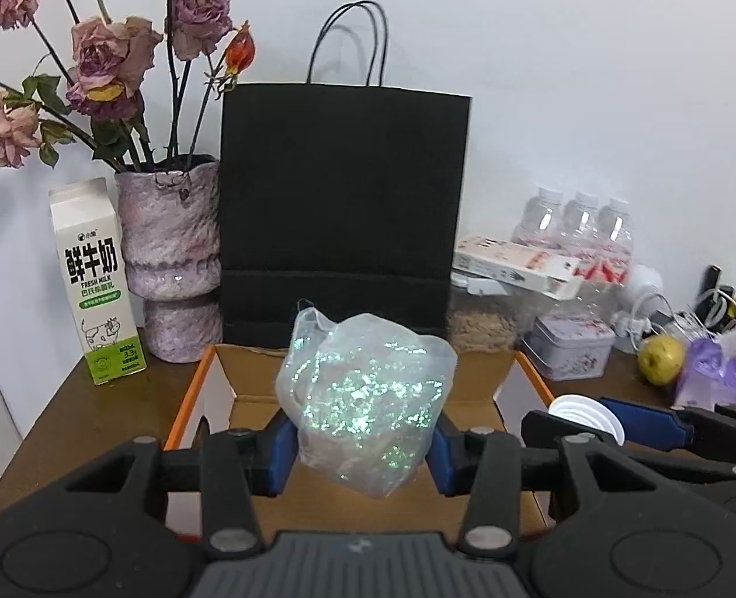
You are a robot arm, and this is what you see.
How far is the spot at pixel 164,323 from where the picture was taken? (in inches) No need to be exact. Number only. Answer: 19
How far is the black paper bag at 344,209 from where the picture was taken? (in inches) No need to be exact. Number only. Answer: 18
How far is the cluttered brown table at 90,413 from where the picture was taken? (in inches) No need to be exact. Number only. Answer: 16
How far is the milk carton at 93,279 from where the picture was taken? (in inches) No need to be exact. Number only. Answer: 16
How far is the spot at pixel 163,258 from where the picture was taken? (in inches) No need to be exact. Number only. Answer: 17
